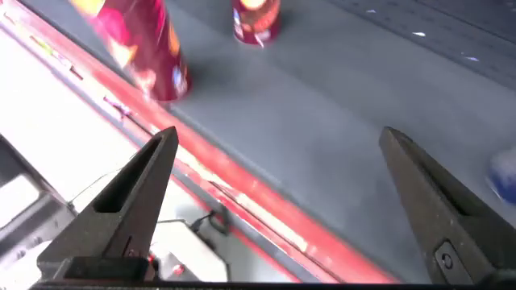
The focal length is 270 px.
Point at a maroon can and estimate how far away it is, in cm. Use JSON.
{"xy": [255, 12], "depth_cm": 33.5}
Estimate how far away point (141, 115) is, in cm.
36.4
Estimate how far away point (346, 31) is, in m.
0.40
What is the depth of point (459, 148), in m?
0.32
